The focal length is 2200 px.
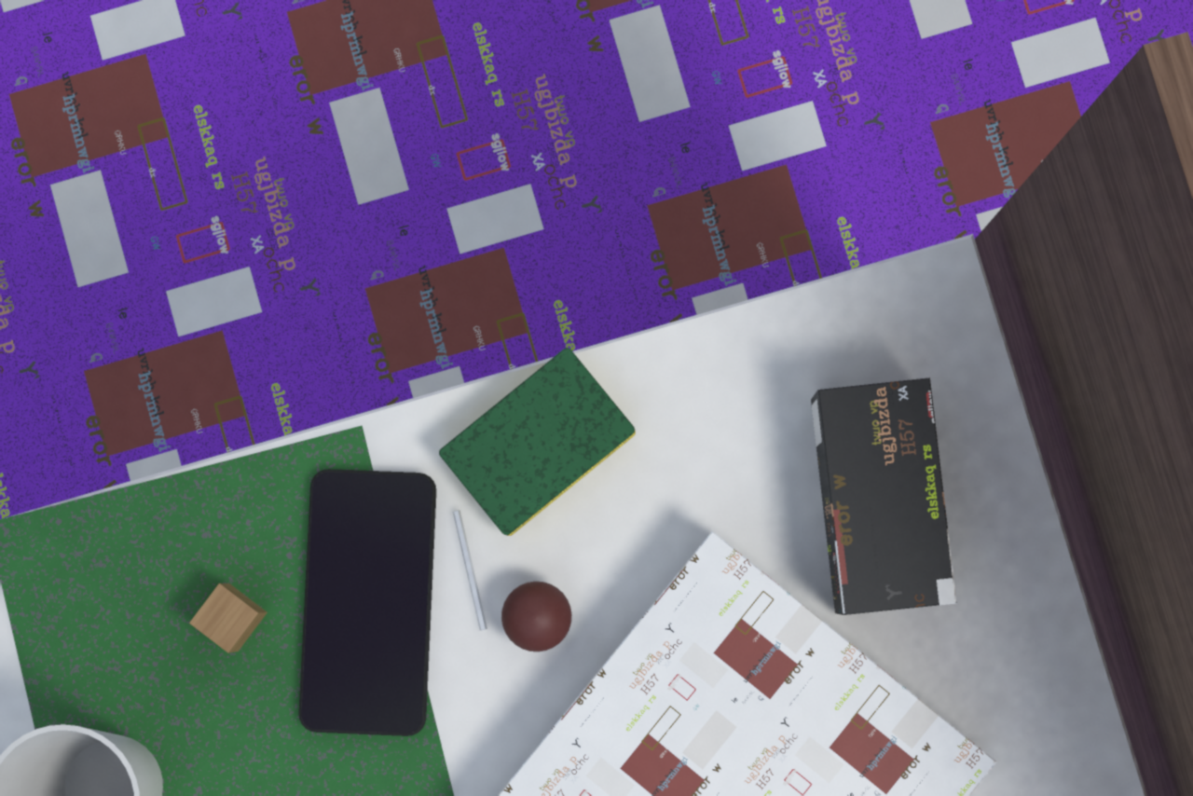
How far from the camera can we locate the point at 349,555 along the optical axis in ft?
4.425

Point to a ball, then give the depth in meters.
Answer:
[536,616], 1.308 meters

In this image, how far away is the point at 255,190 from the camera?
211.4 centimetres

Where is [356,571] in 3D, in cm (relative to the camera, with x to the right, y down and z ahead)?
(-14.7, 10.7, 134.8)

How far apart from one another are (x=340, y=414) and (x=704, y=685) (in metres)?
0.871

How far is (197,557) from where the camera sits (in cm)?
136.0

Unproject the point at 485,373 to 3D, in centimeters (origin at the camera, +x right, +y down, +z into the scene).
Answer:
(-10.6, -2.4, 209.1)

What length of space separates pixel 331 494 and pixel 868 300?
35.2 cm

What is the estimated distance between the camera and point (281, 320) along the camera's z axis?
2103 millimetres

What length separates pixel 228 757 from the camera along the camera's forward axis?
1349mm

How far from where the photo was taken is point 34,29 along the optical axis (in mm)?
2136

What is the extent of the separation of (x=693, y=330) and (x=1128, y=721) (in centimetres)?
39.1

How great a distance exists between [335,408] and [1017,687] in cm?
92.5

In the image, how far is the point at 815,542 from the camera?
1.349 metres

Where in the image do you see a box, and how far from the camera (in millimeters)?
[883, 497], 1279 millimeters

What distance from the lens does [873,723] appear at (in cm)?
128.7
